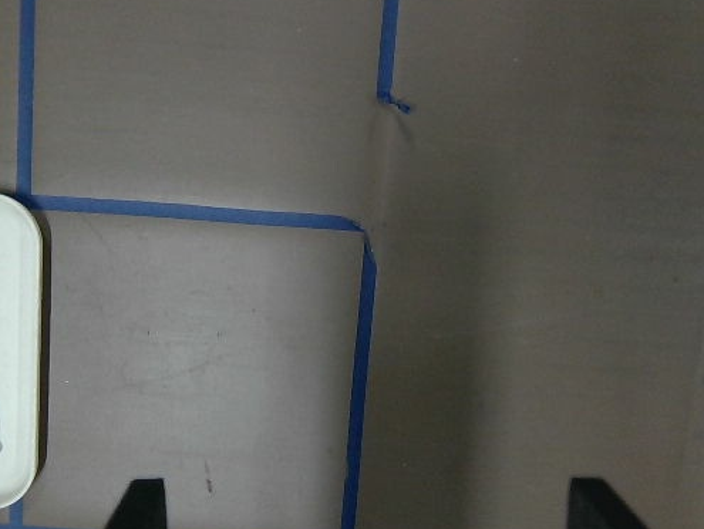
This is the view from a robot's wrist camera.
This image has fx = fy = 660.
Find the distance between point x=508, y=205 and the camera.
459 mm

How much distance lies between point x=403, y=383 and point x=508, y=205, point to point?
145 mm

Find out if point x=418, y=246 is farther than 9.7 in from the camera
yes

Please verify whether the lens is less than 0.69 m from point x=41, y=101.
yes

